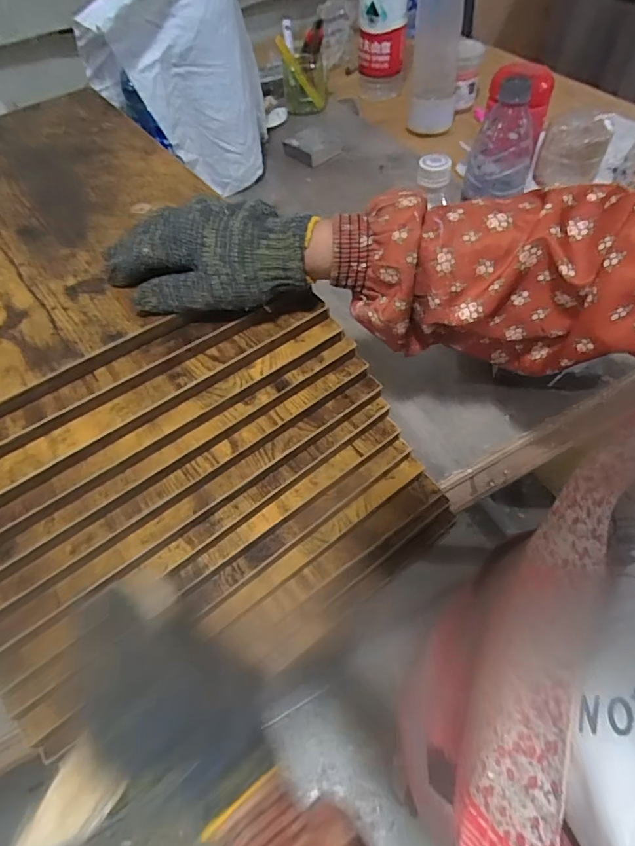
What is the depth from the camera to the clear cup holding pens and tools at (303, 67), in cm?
88.0
